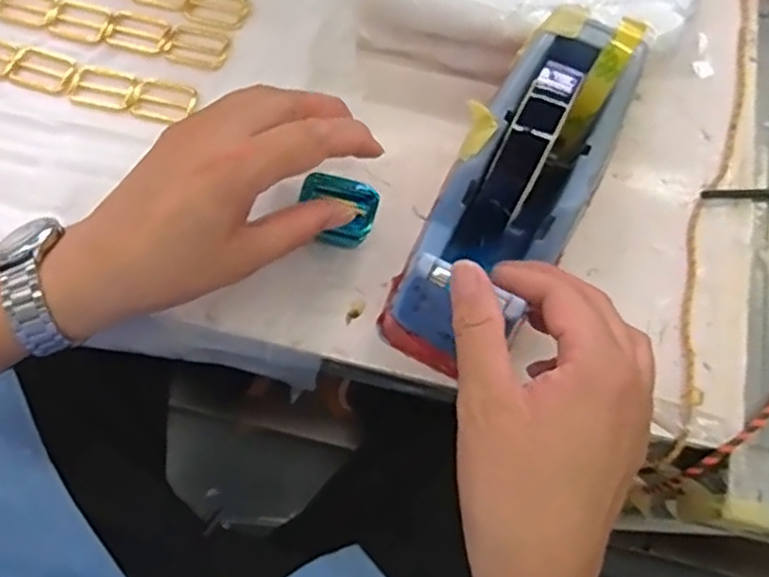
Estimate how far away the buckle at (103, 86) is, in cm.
48.5
